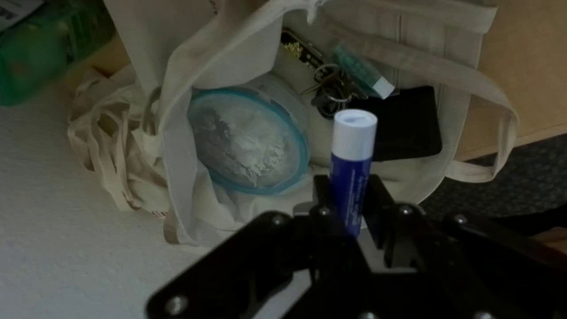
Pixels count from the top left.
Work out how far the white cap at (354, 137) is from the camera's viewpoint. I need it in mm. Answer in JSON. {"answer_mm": 138}
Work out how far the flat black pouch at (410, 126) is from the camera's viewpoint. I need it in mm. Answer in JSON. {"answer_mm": 367}
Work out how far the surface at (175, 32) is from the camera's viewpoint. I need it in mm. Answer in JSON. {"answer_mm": 371}
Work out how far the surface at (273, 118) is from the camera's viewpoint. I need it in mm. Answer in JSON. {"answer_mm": 342}
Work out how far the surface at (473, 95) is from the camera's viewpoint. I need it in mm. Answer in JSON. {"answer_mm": 342}
